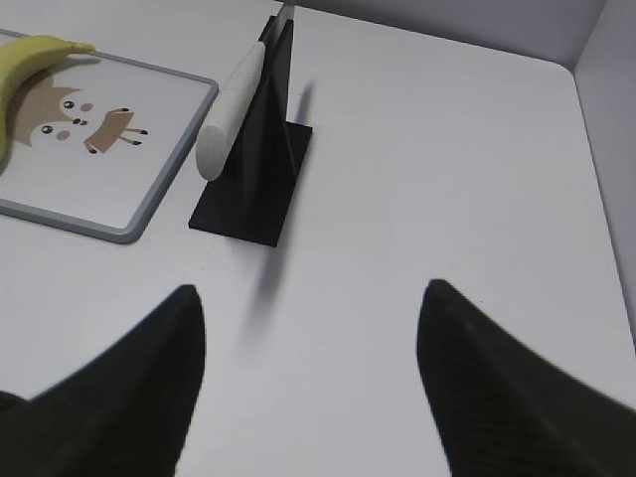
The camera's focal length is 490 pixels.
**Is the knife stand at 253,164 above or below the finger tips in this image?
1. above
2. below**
1

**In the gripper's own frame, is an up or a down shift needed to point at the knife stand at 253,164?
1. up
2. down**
2

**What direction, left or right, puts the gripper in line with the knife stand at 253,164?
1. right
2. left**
2

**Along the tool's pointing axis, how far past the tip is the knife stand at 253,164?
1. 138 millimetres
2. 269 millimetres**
2

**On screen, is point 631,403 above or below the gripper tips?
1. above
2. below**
2

